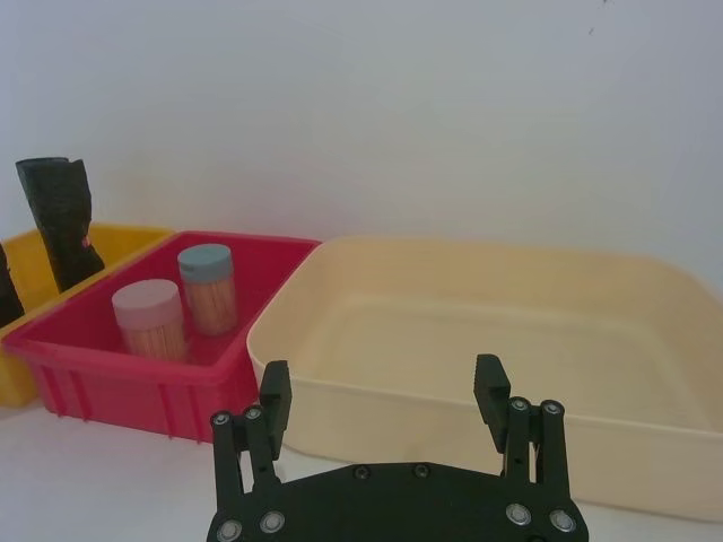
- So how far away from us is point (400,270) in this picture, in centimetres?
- 43.7 centimetres
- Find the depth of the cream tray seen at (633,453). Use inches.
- 8.9 inches
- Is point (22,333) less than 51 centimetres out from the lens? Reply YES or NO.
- YES
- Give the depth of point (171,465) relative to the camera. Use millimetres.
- 296 millimetres
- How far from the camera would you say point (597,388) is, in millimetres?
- 346 millimetres
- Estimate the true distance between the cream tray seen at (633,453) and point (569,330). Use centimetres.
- 19.0 centimetres
